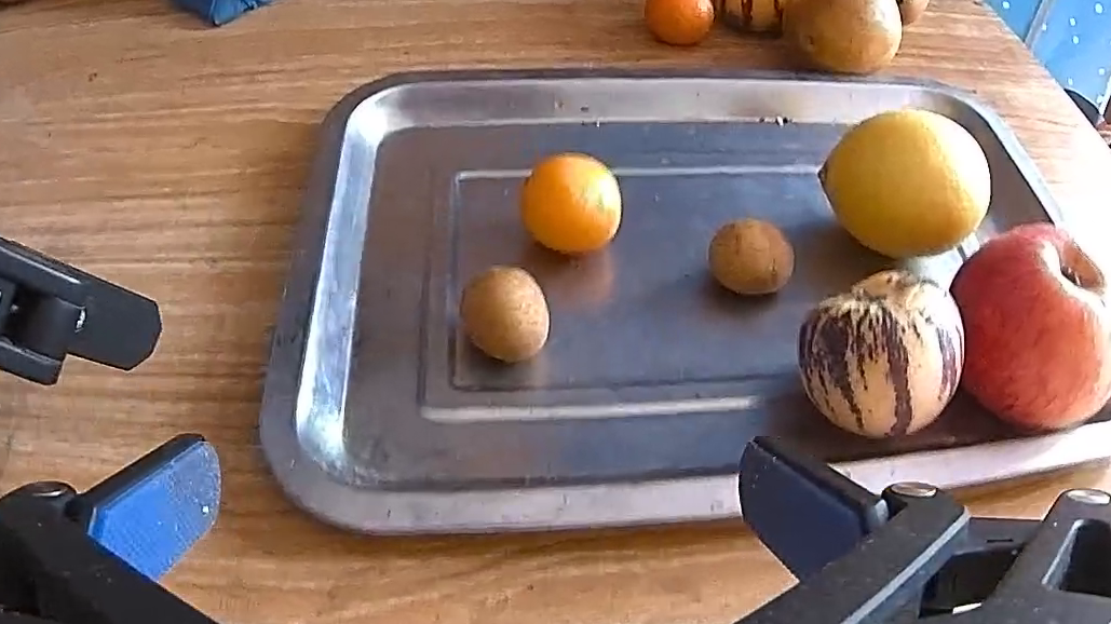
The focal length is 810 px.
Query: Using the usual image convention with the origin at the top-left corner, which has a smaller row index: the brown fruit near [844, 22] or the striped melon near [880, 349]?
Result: The brown fruit
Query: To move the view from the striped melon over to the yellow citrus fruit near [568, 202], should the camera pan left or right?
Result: Left
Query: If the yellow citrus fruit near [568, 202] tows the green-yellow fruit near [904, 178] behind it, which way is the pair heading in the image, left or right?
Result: Left
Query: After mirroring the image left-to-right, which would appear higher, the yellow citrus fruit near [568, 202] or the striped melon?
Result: The yellow citrus fruit
